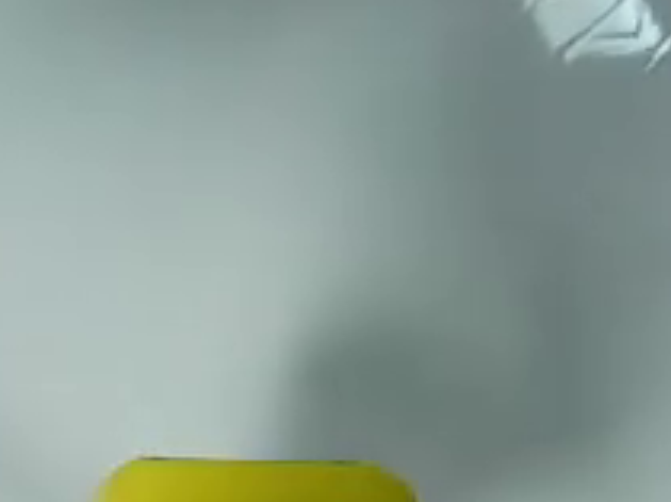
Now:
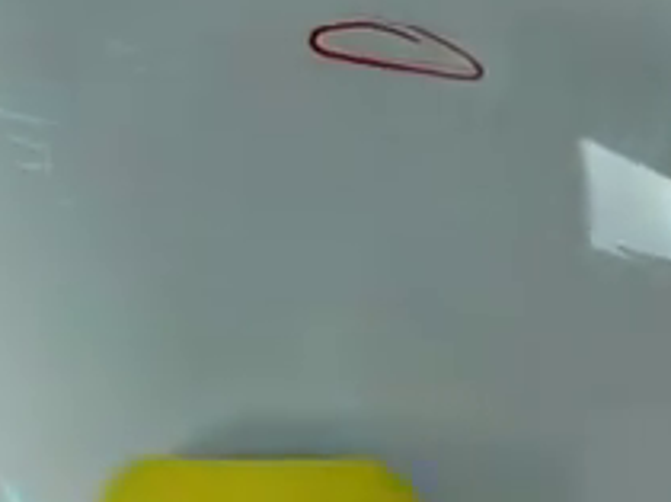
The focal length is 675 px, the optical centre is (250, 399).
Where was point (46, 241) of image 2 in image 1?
[585, 36]
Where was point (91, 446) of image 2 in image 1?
[656, 124]
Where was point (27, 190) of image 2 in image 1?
[558, 13]
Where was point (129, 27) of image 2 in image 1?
out of view
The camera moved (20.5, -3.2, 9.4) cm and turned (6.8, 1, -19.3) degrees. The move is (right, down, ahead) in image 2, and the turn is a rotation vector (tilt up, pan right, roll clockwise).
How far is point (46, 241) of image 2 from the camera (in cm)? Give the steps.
In image 1: (585, 36)
Lens distortion: too large to triangulate
Depth by eye ≈ 13.4 cm
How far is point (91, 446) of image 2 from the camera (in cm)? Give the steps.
In image 1: (656, 124)
Lens distortion: too large to triangulate
Depth by eye ≈ 12.7 cm
